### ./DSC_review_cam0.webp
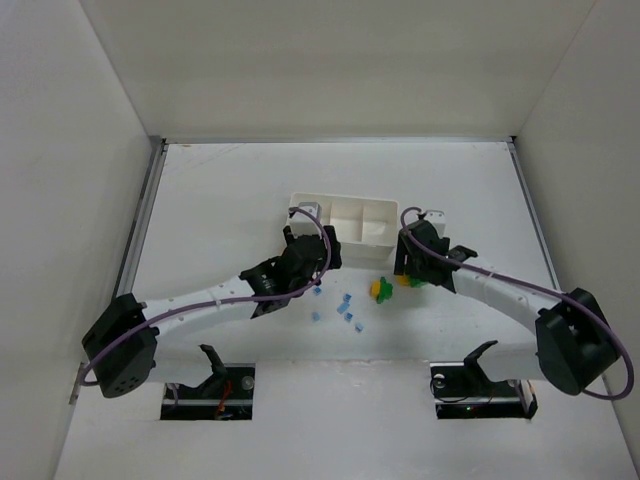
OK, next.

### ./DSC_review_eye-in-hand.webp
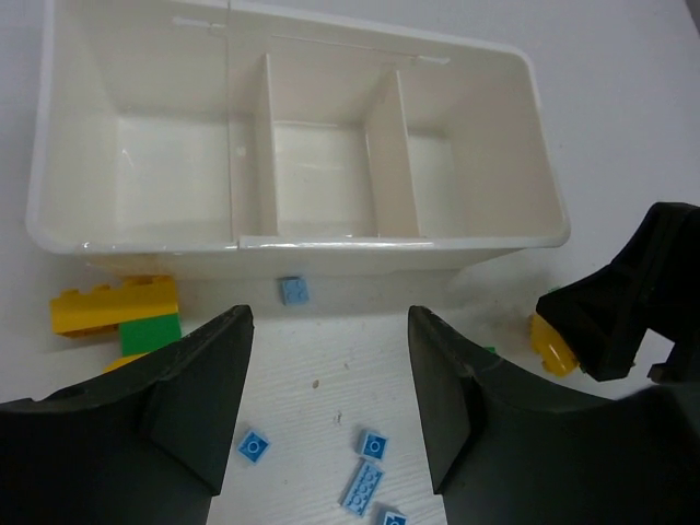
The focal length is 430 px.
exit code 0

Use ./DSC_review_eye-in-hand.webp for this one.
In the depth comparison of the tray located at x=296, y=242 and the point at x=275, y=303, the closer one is the tray located at x=296, y=242.
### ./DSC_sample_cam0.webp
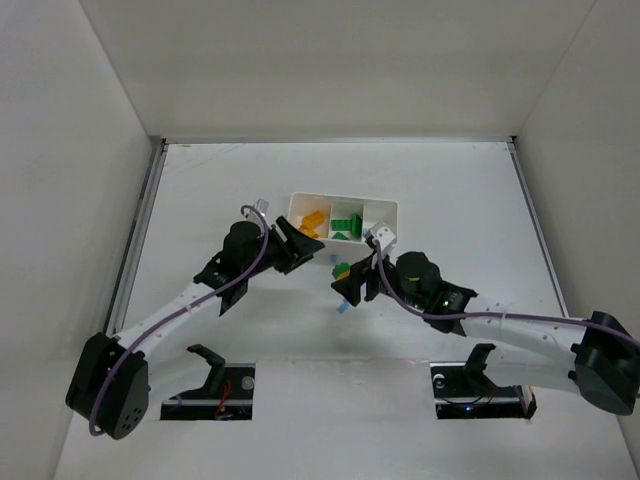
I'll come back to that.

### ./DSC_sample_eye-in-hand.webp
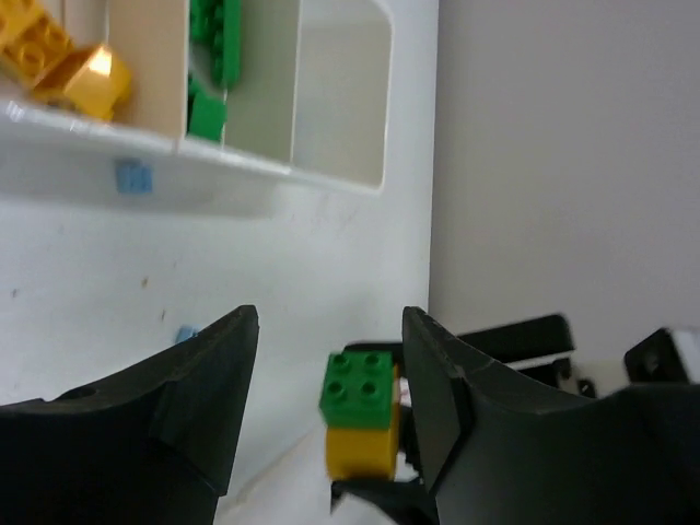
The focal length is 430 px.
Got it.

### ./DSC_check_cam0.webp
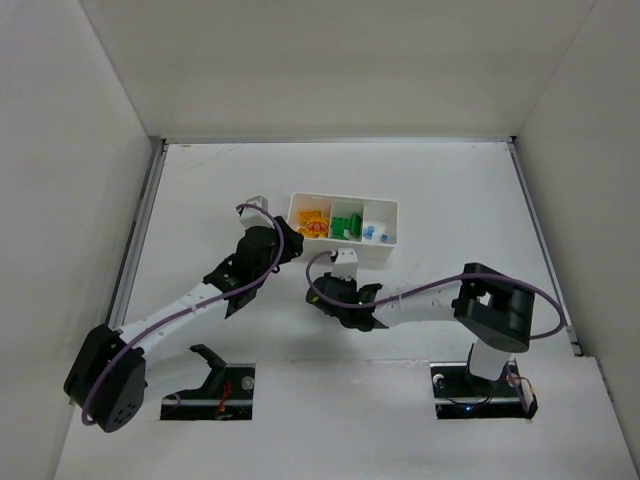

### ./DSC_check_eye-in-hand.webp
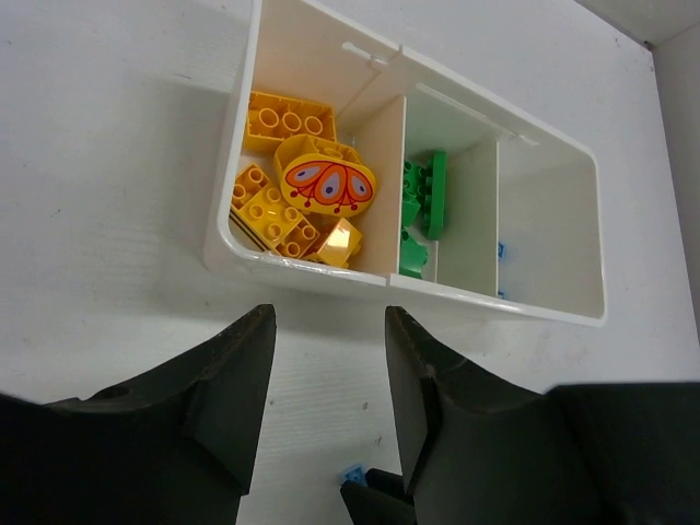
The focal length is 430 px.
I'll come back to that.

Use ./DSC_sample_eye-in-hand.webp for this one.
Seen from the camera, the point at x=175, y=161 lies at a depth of 0.270 m.
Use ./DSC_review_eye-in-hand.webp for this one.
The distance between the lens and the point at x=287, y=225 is 0.304 m.
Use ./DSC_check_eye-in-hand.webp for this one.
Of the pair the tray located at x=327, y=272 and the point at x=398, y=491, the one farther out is the point at x=398, y=491.
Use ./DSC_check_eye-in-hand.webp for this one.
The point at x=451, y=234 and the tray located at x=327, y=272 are 0.171 m apart.
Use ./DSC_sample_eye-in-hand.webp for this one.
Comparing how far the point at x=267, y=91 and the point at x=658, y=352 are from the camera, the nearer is the point at x=658, y=352.
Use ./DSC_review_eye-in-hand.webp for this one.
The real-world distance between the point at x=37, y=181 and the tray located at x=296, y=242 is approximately 0.115 m.
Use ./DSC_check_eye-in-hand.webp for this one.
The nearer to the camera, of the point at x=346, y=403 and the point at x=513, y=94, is the point at x=346, y=403.
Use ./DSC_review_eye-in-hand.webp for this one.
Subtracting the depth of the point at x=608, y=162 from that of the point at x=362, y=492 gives -0.153 m.
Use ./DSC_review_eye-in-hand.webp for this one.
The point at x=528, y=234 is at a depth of 0.287 m.
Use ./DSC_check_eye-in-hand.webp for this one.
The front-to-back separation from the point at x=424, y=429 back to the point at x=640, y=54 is 0.569 m.
